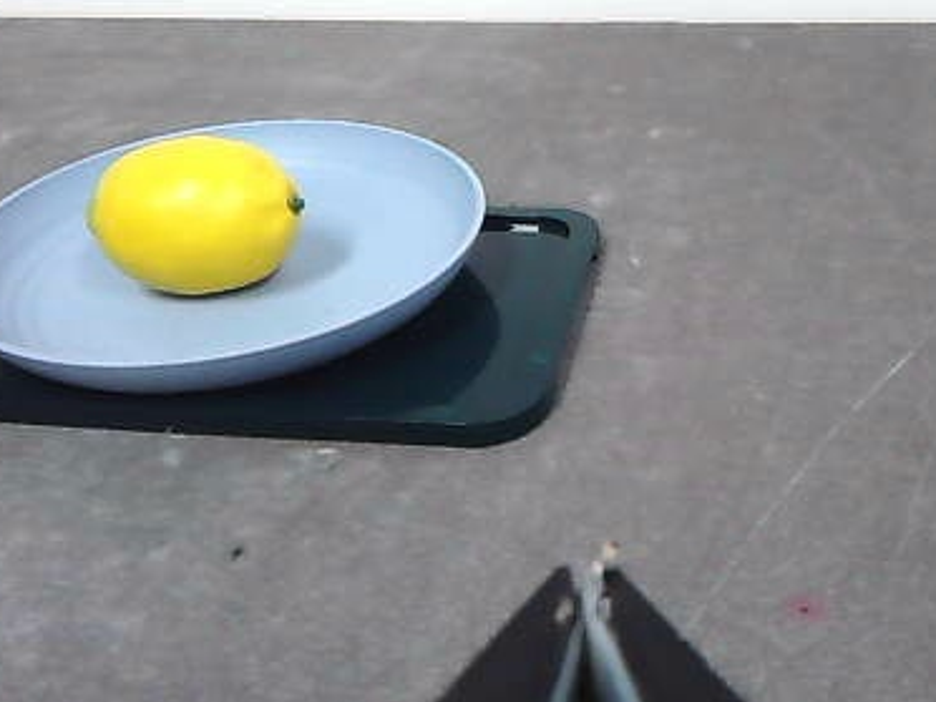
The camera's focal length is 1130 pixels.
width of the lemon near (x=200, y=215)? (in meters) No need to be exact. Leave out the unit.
0.07

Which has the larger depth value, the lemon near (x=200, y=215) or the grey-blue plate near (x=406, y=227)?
grey-blue plate

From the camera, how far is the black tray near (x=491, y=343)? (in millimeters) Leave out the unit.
403

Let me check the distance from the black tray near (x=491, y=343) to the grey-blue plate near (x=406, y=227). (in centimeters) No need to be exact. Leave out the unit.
8

